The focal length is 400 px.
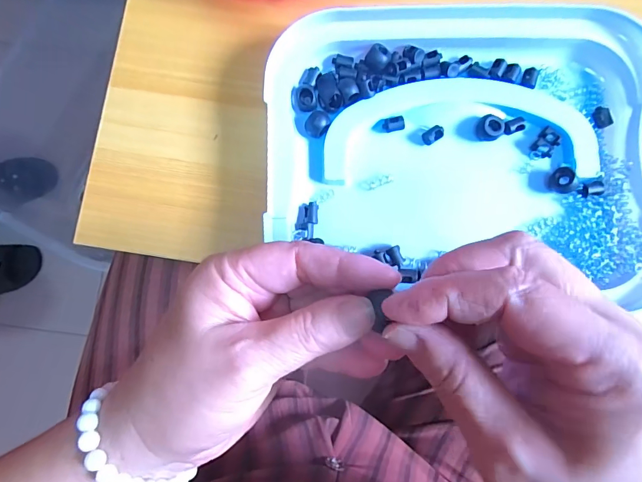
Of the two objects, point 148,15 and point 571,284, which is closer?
point 571,284

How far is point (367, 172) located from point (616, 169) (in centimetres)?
17.0

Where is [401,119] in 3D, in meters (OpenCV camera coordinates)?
(0.056, -0.085, 0.279)

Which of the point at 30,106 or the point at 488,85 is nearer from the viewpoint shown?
the point at 488,85

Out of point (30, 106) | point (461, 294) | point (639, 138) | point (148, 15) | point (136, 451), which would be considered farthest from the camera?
point (30, 106)

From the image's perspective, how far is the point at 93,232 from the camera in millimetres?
277

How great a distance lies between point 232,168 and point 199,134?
0.120ft

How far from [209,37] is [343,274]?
0.244 meters

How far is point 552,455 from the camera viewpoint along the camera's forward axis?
124 millimetres

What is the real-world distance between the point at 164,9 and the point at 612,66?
33.6cm

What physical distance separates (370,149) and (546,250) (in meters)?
0.158

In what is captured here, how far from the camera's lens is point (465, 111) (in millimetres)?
285

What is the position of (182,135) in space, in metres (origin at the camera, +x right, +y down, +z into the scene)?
(-0.101, -0.077, 0.292)

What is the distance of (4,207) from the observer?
832 mm

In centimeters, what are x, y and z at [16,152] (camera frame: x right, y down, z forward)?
(-63.6, -18.4, 83.4)

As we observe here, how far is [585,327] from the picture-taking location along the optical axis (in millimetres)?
121

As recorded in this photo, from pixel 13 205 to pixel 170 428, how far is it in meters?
0.927

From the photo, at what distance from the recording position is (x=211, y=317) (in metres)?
0.166

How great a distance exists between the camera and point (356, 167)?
279mm

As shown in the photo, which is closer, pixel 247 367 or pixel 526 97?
pixel 247 367

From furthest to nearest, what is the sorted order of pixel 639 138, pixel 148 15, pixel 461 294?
1. pixel 148 15
2. pixel 639 138
3. pixel 461 294

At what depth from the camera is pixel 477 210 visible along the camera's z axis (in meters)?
0.282

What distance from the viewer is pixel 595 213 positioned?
271 mm
